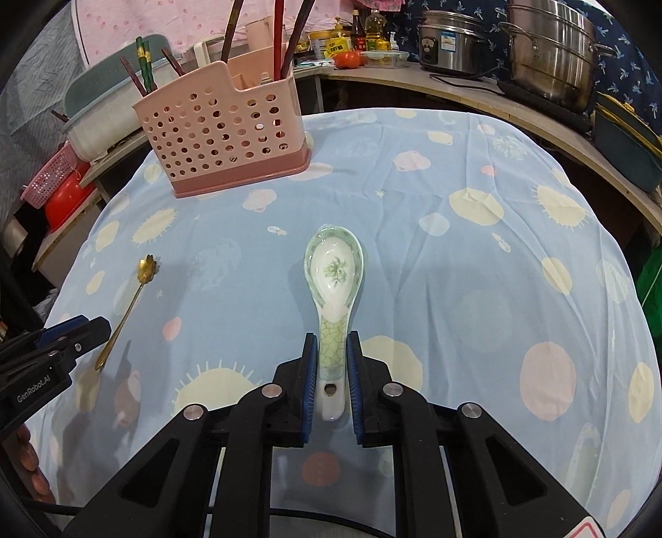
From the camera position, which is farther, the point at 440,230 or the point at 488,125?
the point at 488,125

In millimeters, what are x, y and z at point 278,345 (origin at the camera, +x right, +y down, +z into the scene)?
(-32, 39, 145)

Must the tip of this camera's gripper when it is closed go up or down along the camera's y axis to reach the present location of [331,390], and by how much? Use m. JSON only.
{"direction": "down", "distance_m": 0.019}

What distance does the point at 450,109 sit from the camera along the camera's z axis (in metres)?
0.455

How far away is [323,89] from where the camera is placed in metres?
0.726

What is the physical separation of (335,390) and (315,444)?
31 millimetres

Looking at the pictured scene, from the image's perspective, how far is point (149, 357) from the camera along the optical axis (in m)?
0.146

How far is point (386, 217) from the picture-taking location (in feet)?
0.644

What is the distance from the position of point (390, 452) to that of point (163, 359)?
0.154 m

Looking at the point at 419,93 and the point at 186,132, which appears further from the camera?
the point at 419,93

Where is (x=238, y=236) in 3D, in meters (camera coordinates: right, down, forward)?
(-0.081, -0.036, 0.208)

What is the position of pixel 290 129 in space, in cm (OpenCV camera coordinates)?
(-4.3, -15.1, 22.7)

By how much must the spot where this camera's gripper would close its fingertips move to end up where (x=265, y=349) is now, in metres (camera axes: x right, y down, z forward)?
(-0.041, 0.005, 0.014)

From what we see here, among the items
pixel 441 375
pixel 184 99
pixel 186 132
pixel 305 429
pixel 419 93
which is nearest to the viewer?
pixel 305 429

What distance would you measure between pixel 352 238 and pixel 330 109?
898mm

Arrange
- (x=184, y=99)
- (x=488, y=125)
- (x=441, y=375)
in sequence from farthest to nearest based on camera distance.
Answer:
(x=488, y=125) > (x=184, y=99) > (x=441, y=375)

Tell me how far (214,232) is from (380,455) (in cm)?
21.6

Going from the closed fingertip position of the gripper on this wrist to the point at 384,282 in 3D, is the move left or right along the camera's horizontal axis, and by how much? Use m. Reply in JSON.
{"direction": "right", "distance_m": 0.032}

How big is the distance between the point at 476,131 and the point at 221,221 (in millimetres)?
345

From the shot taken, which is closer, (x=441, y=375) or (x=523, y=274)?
(x=441, y=375)

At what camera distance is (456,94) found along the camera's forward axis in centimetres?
40.1

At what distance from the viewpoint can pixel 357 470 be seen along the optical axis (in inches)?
3.85

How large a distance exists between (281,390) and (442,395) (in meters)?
0.085

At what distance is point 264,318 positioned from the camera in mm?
157

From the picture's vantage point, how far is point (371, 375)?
90 millimetres

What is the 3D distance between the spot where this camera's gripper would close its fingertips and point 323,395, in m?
0.025

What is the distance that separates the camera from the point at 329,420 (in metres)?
0.115
